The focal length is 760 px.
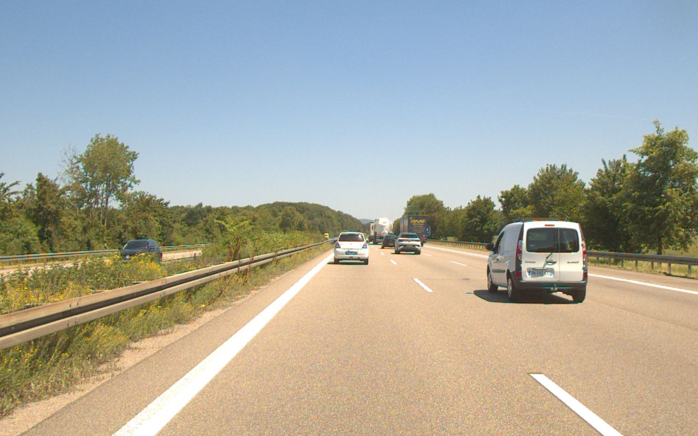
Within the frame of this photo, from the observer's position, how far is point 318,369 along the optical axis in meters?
8.59

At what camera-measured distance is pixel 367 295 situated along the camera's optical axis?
19.1m

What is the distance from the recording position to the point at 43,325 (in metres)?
7.93

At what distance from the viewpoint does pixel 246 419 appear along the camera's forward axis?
6.25m

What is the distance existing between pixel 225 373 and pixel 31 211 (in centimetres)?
5900

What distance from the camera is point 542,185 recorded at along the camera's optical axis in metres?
71.4

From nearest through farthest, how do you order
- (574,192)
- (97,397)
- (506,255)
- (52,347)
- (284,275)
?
1. (97,397)
2. (52,347)
3. (506,255)
4. (284,275)
5. (574,192)

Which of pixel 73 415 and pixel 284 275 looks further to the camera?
pixel 284 275

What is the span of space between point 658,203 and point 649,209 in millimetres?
1027

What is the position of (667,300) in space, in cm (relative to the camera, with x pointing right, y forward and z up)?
(765, 1805, -188)

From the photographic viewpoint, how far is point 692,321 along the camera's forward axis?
536 inches

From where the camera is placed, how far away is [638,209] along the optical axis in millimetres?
44458

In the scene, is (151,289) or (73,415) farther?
(151,289)

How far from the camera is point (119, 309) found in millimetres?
10174

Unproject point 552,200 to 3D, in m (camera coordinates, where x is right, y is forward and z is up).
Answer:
(18.72, 69.44, 1.52)

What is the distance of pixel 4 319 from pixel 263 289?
13.1 metres

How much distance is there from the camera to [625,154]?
166 ft

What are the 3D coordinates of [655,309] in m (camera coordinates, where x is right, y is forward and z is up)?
(6.43, 15.76, -1.83)

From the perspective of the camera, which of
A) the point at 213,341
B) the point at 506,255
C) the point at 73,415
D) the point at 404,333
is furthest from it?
the point at 506,255

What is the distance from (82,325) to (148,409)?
8.63ft

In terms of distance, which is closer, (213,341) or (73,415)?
(73,415)

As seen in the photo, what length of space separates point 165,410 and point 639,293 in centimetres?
1617

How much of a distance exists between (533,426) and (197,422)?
2711 mm
